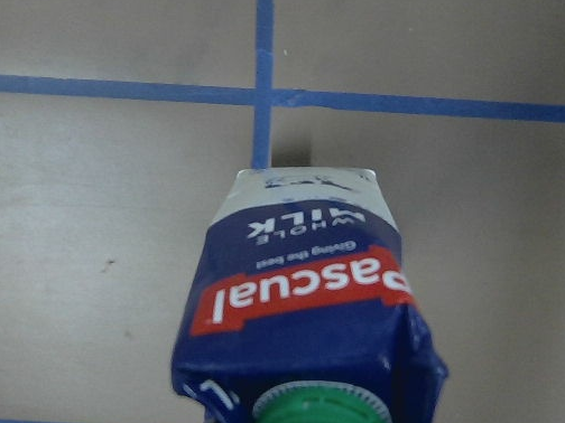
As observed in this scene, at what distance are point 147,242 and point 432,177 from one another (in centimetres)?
18.3

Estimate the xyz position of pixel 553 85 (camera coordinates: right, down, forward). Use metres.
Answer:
(0.158, -0.074, 0.306)

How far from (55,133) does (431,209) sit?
235 mm

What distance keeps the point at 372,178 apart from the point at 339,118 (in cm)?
6.7

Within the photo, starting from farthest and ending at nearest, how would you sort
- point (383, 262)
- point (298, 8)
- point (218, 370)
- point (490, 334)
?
point (490, 334), point (298, 8), point (383, 262), point (218, 370)

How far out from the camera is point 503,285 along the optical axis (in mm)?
339

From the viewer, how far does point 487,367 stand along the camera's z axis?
1.166ft

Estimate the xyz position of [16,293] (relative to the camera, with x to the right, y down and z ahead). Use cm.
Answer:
(-17.7, 5.5, 34.0)

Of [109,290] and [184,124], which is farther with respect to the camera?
[109,290]

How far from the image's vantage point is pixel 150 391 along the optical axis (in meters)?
0.359

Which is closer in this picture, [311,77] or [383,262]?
[383,262]

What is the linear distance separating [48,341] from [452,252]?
275 millimetres

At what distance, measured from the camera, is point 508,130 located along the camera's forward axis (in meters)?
0.313

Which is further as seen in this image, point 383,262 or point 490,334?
point 490,334

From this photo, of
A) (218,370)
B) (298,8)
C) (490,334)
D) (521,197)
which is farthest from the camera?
(490,334)

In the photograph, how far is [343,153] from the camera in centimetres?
31.6

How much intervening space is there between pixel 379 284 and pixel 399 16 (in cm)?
21.4

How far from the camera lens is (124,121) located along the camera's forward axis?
31.0 centimetres

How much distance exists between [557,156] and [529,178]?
0.067 feet

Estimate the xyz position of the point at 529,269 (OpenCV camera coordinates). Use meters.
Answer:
(0.159, 0.037, 0.336)

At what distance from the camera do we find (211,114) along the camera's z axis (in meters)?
0.309

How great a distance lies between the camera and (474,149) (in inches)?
12.43

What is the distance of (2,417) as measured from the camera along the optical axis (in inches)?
14.38
